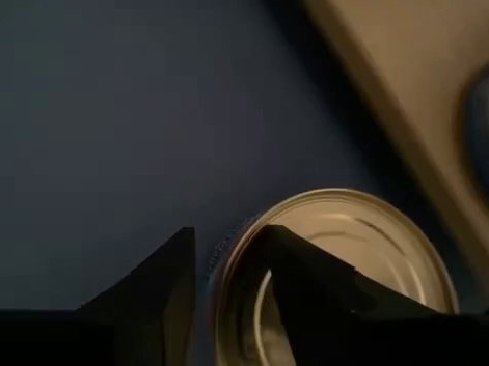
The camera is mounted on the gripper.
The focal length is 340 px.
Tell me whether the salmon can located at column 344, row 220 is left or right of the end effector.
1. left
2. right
2. right
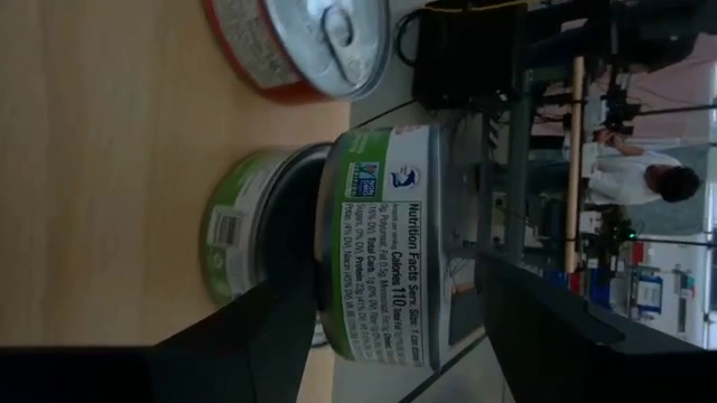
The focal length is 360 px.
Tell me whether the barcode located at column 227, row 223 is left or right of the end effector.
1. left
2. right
1. left
